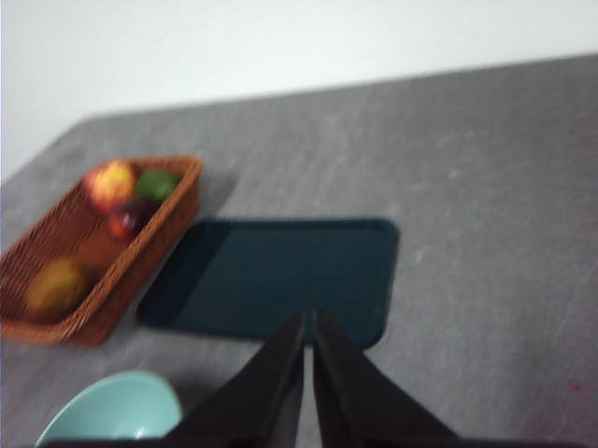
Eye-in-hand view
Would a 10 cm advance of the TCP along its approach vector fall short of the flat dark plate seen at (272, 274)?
yes
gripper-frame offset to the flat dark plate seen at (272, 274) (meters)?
The gripper should go 0.037 m left, 0.144 m down and 0.297 m forward.
